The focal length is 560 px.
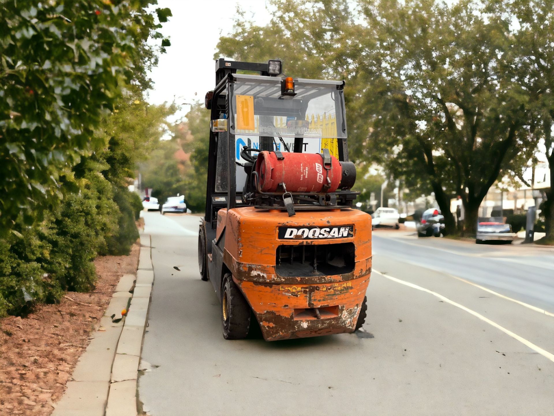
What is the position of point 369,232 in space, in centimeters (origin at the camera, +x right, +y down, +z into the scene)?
(102, 27, 622)

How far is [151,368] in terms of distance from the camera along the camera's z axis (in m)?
5.51

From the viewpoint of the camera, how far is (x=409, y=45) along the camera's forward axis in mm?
26062

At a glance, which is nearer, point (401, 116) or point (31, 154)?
point (31, 154)

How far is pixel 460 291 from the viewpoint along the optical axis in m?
10.3

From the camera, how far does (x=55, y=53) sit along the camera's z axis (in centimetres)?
273

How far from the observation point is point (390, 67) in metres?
26.3

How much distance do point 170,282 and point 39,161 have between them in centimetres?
766

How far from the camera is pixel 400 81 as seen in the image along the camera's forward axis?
84.6 feet

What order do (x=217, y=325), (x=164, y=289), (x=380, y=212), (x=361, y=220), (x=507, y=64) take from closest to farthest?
1. (x=361, y=220)
2. (x=217, y=325)
3. (x=164, y=289)
4. (x=507, y=64)
5. (x=380, y=212)

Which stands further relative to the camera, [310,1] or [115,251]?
[310,1]

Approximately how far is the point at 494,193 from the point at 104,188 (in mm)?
58061

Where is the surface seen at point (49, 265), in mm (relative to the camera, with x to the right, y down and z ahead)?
(-2879, 729, 7113)

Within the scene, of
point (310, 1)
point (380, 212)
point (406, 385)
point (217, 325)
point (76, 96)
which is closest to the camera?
point (76, 96)

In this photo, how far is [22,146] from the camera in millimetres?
2900

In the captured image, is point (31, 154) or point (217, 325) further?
point (217, 325)

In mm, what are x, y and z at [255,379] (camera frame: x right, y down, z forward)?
(-201, 1607, 5266)

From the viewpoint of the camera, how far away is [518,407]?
15.3ft

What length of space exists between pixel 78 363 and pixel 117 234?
25.7 ft

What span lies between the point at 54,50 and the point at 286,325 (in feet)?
12.6

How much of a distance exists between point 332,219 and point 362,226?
1.47 feet

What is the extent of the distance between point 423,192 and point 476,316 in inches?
1191

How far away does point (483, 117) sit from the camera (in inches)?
1031
